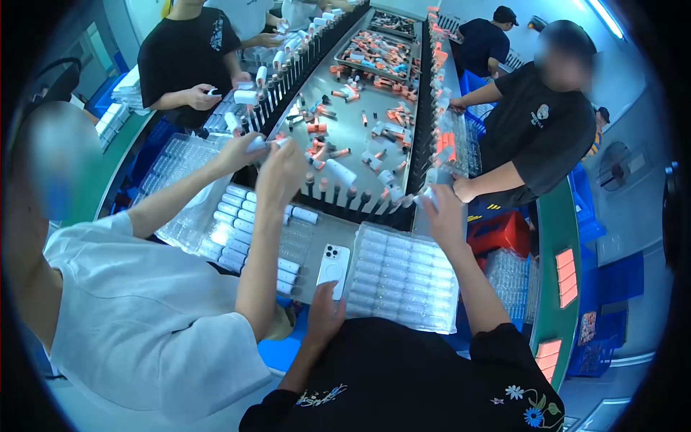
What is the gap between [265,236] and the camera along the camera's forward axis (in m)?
0.350

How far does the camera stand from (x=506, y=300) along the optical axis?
85.0cm

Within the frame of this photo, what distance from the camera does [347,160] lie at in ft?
2.611

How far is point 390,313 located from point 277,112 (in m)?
0.848

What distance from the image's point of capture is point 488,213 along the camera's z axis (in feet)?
3.101

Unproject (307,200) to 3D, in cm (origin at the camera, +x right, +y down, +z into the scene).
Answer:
(-11.1, -5.6, 67.7)

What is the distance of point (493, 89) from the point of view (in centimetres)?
77.2

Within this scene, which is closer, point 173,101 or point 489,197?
point 173,101

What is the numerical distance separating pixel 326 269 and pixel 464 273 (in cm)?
39.2

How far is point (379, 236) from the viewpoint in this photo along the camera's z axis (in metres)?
0.652

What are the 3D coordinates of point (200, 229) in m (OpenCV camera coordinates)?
(-0.468, 0.034, 0.613)

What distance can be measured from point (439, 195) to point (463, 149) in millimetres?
660

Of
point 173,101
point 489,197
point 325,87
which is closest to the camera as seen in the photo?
point 173,101

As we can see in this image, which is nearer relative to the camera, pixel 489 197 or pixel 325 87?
pixel 489 197

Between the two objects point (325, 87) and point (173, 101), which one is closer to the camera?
point (173, 101)

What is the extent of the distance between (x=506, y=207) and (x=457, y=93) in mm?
842

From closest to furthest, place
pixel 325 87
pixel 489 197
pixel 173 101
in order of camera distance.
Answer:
pixel 173 101
pixel 489 197
pixel 325 87

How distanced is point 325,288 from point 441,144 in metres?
0.733

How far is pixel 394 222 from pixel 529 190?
633 millimetres

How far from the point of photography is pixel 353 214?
2.295 feet

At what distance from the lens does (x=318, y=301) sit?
0.482 meters

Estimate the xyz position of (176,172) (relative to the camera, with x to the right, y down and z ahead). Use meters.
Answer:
(-0.557, -0.152, 0.570)

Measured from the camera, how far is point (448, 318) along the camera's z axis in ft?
1.897
